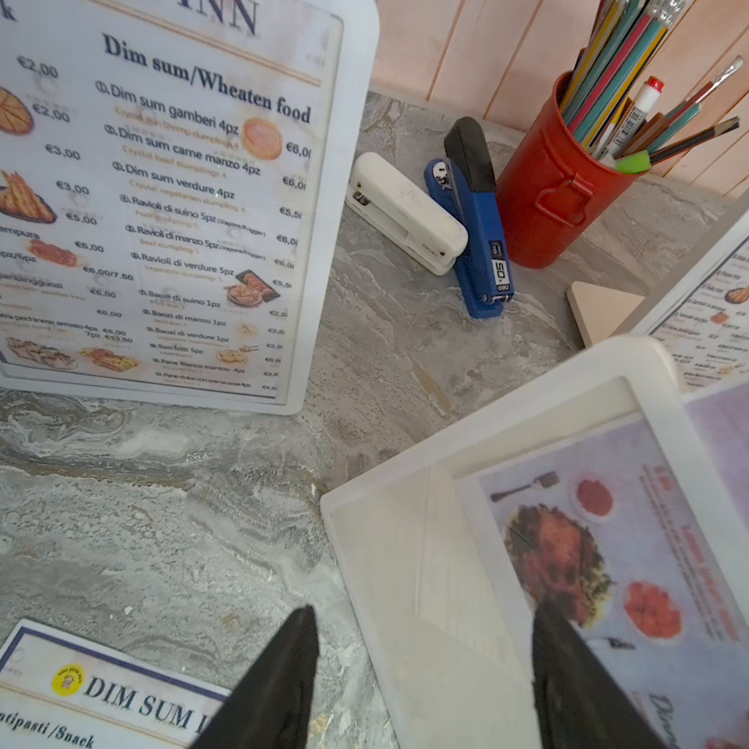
[request] Cropping away the half of the image with the red pen pot seen at [557, 188], which half would be kept, right or left?
a) left
b) right
[reply] a
[request] After a left-right mirror of this image, would the red pen pot seen at [557, 188] sit in the right or left half?
a) left
b) right
[reply] a
